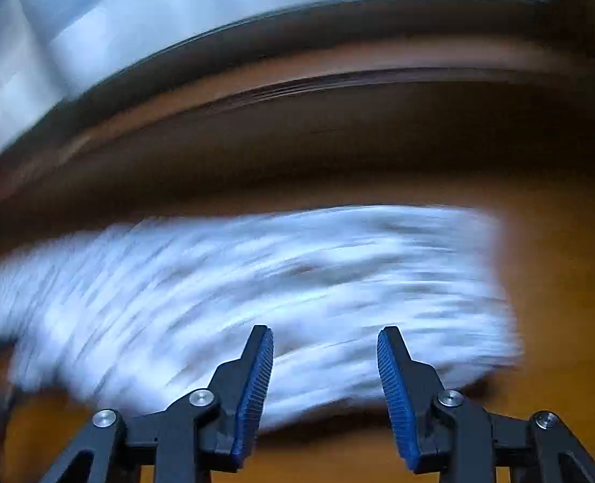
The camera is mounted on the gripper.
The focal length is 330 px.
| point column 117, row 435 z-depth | 0.07 m. |
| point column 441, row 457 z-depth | 0.06 m. |
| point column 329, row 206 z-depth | 0.36 m. |
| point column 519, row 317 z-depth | 0.23 m. |
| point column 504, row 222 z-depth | 0.29 m. |
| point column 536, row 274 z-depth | 0.25 m. |
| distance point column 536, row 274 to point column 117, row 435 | 0.33 m. |
